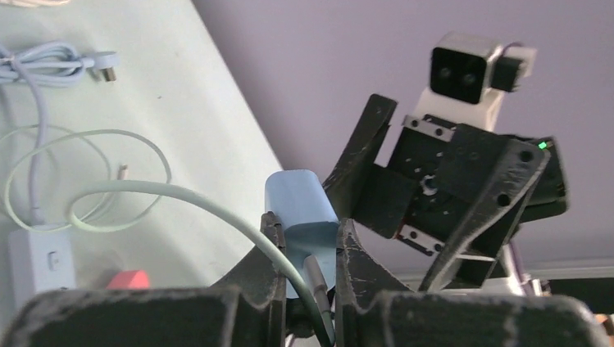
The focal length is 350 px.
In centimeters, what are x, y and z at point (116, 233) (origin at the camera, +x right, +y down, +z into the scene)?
(-23.8, 7.6, 44.8)

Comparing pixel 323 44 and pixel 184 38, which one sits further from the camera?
pixel 323 44

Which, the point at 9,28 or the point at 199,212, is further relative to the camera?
the point at 199,212

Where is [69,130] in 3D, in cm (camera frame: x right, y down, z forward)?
(-28.0, -5.1, 42.4)

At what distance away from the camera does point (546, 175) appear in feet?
0.91

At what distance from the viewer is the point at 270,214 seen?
0.15 m

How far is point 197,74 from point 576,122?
660 mm

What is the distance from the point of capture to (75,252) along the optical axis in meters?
0.40

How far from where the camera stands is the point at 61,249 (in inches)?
14.44

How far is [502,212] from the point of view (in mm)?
202

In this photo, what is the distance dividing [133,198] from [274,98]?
378 mm

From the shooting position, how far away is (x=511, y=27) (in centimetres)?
54.3

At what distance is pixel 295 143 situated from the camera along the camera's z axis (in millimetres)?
807

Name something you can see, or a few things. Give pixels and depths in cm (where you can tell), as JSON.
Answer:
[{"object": "thin pale-green cable", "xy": [174, 191]}, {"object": "shared blue plug", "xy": [299, 207], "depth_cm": 14.7}]

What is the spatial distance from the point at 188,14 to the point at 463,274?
0.62 meters

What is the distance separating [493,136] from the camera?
0.23m

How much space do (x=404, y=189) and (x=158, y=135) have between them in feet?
1.32

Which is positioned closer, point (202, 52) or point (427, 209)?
point (427, 209)
